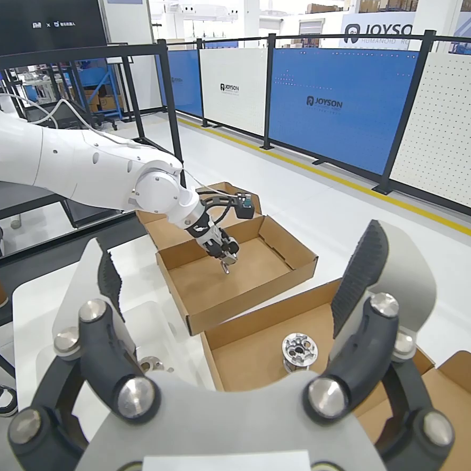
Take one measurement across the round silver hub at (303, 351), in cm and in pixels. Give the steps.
True span ≈ 6.3 cm
Edge pixels: (282, 354), (318, 349)
Span in the image = √((318 − 282)² + (354 − 349)²) = 36 px
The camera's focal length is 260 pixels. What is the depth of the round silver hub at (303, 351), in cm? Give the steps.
Depth = focal length × true span / span in the image = 260 × 6.3 / 36 = 45.5 cm
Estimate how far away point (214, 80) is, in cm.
289.3
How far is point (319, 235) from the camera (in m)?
1.387
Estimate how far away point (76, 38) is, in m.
3.378
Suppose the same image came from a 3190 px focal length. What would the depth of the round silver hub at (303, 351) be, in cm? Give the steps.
Depth = focal length × true span / span in the image = 3190 × 6.3 / 36 = 558.2 cm
